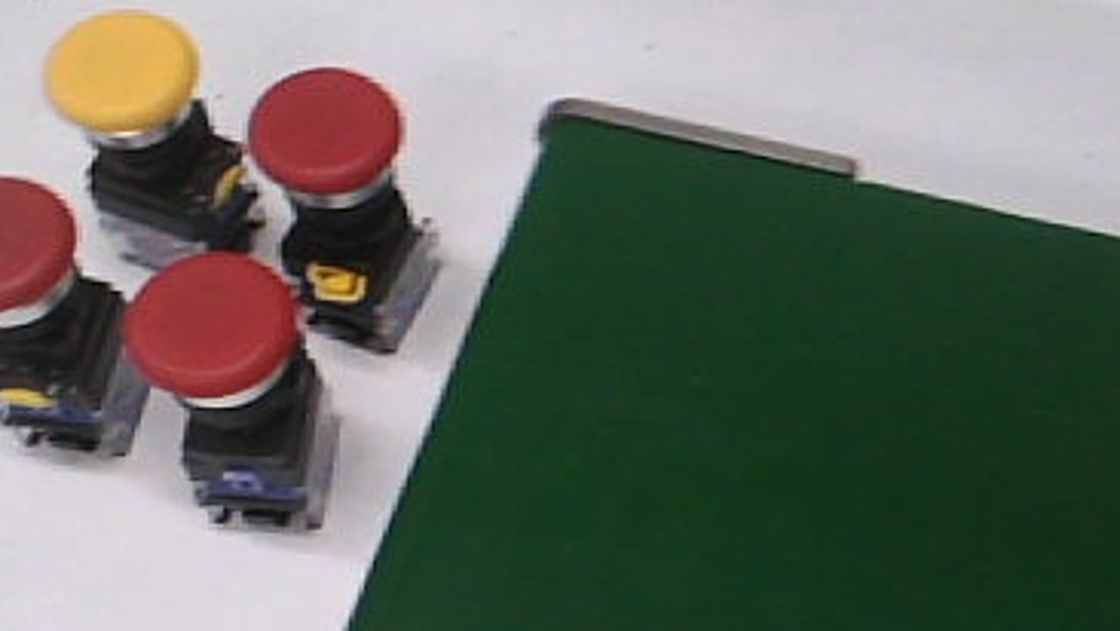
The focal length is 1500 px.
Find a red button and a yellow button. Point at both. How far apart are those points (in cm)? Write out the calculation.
Red button: pixel (325, 133), depth ~ 36.2 cm
Yellow button: pixel (120, 71), depth ~ 37.2 cm
Difference in the image plane ~ 5.5 cm
Depth difference = 37.2 - 36.2 = 1.0 cm
Total distance = sqrt(difference in the image plane**2 + depth difference**2) = sqrt(5.5**2 + 1.0**2) = 5.6 cm
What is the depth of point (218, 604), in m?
0.38
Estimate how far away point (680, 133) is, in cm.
36.7
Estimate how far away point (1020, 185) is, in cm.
44.5
